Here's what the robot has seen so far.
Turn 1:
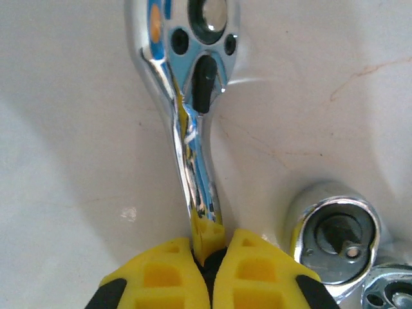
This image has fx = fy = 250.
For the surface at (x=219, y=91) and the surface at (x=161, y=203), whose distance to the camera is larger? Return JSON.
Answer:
{"result": "surface at (x=161, y=203)"}
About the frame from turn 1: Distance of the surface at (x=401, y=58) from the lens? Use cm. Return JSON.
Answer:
{"result_cm": 7.4}
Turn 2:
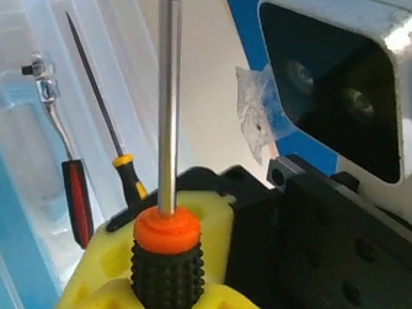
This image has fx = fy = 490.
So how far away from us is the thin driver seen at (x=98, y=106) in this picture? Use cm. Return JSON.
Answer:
{"result_cm": 35.8}
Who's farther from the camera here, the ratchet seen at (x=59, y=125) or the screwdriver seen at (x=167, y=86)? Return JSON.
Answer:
{"result": "ratchet"}
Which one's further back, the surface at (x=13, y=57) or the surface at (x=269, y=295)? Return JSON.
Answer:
{"result": "surface at (x=13, y=57)"}
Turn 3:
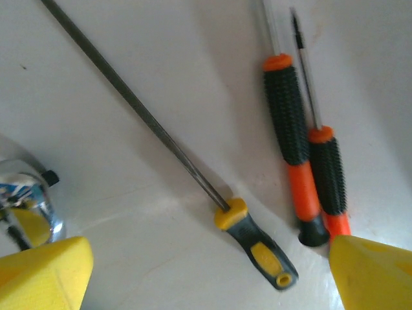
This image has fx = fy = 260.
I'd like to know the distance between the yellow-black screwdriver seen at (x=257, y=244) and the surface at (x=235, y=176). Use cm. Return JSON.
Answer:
{"result_cm": 3.5}
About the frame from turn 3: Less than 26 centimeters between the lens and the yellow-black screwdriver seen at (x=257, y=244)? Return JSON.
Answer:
{"result": true}
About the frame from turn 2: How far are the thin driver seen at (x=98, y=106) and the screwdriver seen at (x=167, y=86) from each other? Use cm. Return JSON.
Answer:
{"result_cm": 29.2}
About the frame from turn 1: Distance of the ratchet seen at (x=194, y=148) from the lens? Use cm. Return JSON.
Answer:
{"result_cm": 6.9}
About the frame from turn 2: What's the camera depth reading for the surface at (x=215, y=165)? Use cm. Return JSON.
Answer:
{"result_cm": 73.3}
